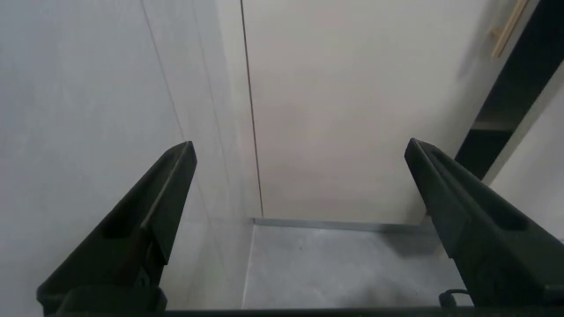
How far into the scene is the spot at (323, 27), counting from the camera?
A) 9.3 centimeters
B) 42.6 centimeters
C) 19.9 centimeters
B
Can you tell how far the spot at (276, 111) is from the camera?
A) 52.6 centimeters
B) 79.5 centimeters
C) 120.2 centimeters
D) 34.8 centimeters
A
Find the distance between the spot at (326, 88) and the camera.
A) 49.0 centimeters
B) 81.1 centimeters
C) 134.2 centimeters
A
